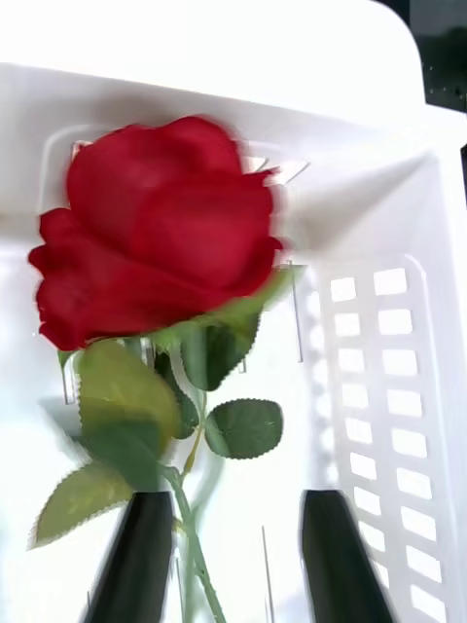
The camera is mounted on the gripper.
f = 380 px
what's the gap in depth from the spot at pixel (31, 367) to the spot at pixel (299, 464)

6.6 cm

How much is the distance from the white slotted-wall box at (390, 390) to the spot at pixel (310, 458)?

7.8 cm

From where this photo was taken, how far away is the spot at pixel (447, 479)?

21.8 cm

